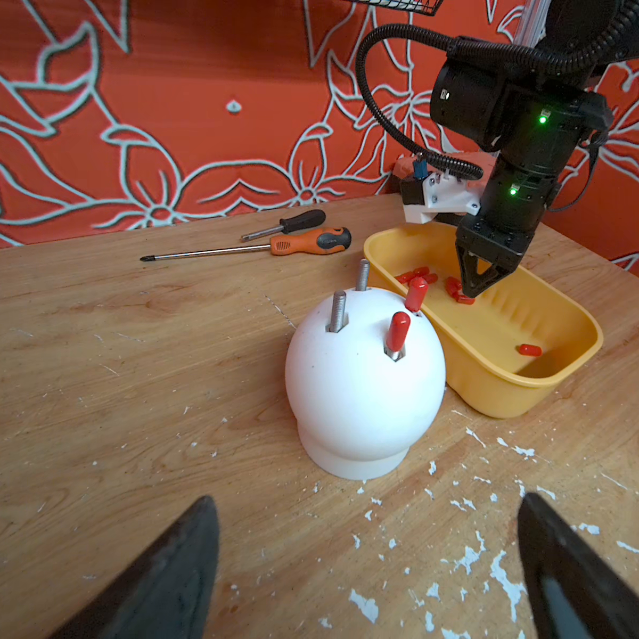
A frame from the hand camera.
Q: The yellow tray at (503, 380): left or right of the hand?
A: right
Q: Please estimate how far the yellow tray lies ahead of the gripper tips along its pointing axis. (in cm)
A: about 17.4 centimetres
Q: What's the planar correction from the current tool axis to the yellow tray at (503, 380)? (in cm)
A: 11.2 centimetres to the right and 9.2 centimetres down
